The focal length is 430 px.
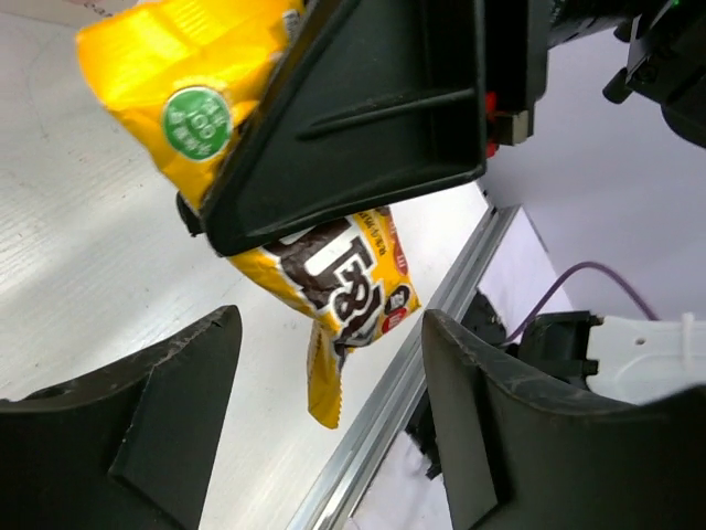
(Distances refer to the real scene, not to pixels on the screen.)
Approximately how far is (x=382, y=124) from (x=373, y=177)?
0.014 m

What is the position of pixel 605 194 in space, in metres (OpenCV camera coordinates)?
(0.344, -0.098, 0.567)

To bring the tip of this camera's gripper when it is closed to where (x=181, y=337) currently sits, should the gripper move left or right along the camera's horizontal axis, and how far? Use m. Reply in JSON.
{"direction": "left", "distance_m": 0.037}

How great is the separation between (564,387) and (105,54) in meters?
0.113

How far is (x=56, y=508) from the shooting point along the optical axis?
0.062m

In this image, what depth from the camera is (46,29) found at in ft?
0.864

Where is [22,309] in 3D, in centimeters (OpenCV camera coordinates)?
(-17.4, 2.2, 23.1)

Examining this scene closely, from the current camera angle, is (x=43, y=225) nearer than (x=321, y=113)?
No

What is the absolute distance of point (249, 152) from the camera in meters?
0.101

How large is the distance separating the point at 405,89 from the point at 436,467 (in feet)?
1.280

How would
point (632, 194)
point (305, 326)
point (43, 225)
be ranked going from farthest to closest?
point (632, 194) > point (305, 326) > point (43, 225)

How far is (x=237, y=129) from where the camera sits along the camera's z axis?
105mm

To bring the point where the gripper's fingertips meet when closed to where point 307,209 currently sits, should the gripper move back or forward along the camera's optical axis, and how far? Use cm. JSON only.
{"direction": "back", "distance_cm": 3.7}

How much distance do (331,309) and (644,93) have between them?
0.149 m

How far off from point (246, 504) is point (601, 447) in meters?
0.299

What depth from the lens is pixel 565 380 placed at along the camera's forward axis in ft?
1.154

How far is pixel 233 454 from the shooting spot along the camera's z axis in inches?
11.56

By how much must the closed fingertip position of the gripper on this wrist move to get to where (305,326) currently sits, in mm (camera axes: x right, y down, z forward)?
(-27, 29, 202)

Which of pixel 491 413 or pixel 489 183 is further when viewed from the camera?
pixel 489 183

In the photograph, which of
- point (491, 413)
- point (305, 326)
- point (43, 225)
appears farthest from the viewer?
point (305, 326)

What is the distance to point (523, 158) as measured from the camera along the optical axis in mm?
587

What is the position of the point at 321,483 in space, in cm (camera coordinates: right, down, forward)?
(-1.8, 16.7, 33.6)

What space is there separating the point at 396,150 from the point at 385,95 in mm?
15

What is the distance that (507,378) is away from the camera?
8.5 cm

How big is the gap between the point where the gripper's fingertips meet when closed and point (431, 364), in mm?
38

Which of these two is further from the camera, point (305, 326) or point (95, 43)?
point (305, 326)

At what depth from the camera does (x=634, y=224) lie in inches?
22.57
